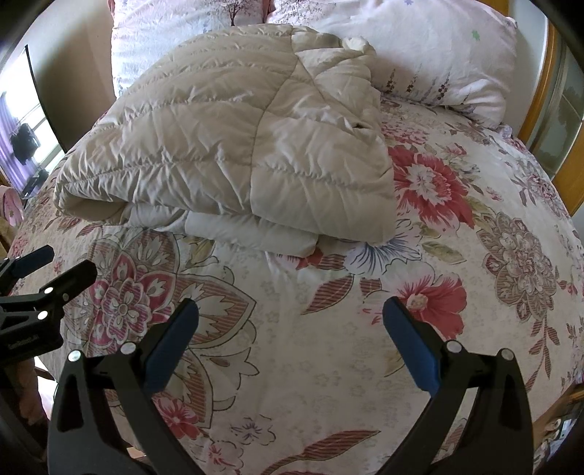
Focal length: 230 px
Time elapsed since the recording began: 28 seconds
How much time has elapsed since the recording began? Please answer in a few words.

28 seconds

ok so the spot at pixel (426,333) and the spot at pixel (419,318), which one is further away from the camera in this shot

the spot at pixel (419,318)

camera-to-spot at pixel (418,117) minus camera-to-spot at pixel (441,152)? Measure in mm.

about 57 mm

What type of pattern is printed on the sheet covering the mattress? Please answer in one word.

Floral

Which of the floral cover @ (475,256) and the spot at pixel (390,152) is the camera farther from?

the spot at pixel (390,152)

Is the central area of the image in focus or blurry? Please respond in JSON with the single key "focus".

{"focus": "in focus"}

How far away from the viewer does the spot at pixel (370,247) sit? Measure in mm.

about 150 mm

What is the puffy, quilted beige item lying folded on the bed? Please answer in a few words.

A folded quilted blanket or comforter

